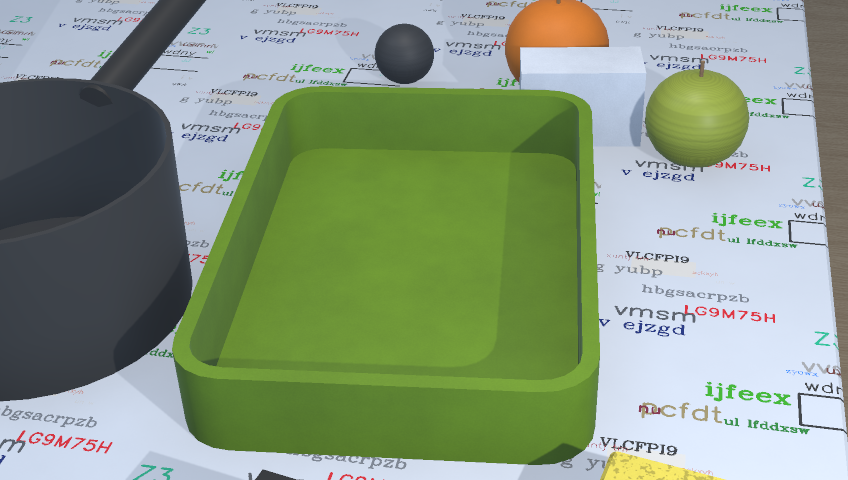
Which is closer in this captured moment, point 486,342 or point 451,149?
point 486,342

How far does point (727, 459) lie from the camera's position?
558 mm

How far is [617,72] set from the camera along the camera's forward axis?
0.765m

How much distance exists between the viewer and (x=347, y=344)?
630 mm

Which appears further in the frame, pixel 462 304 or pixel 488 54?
pixel 488 54

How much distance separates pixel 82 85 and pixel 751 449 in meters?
0.411

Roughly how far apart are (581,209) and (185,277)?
0.218 metres

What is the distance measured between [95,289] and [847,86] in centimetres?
223.2

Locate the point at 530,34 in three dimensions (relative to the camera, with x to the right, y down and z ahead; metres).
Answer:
(0.072, -0.138, 0.815)

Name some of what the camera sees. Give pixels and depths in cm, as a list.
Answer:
- ball (404, 53): 84.8 cm

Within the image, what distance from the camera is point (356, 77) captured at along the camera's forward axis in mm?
888

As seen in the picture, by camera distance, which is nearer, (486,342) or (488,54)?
(486,342)

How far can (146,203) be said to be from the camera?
0.598 meters

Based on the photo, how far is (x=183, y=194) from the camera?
76.2 cm

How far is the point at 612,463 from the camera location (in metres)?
0.510

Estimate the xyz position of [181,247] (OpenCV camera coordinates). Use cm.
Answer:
(-13.0, 0.4, 64.9)

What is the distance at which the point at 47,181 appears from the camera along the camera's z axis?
28.47 inches

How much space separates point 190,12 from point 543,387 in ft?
1.163
